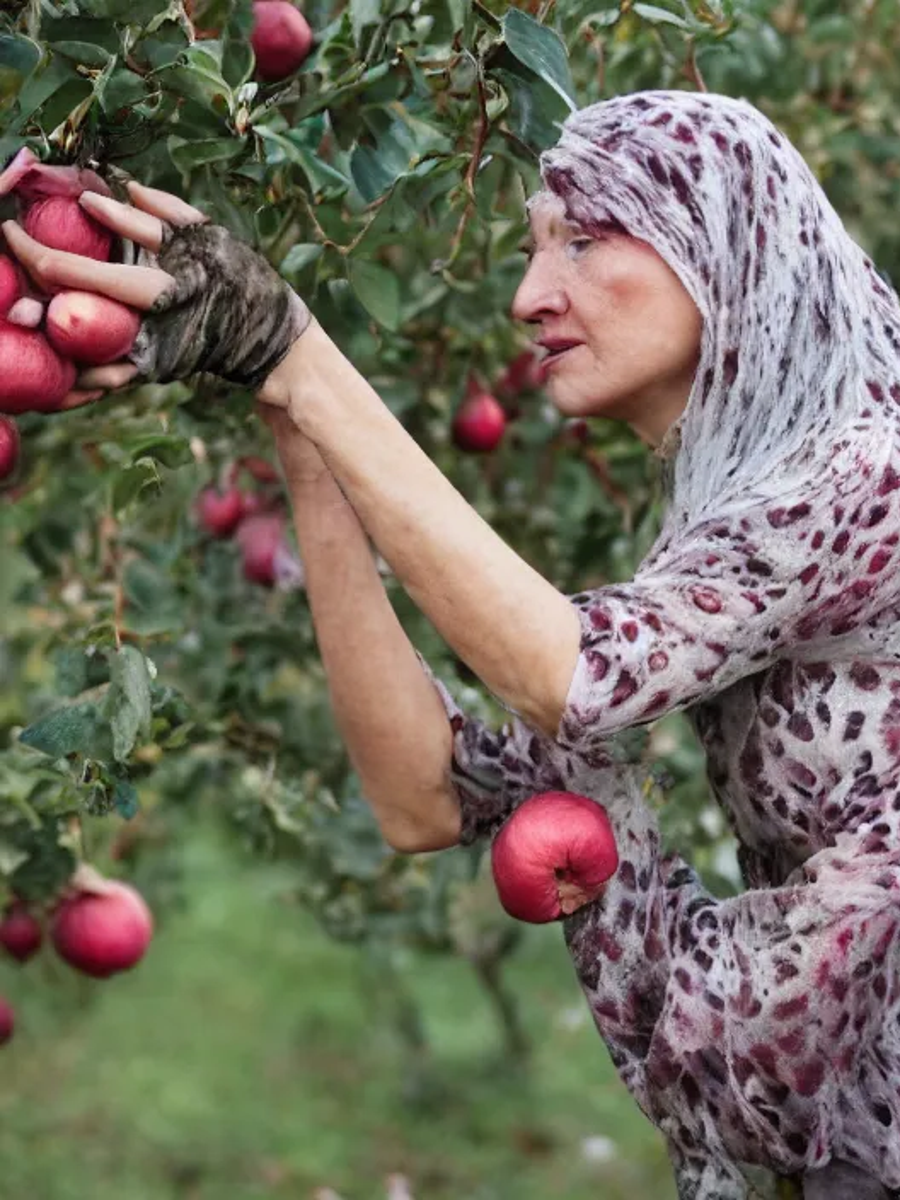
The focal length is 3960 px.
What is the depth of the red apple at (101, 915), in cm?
322.7
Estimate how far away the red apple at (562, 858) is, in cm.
255.1
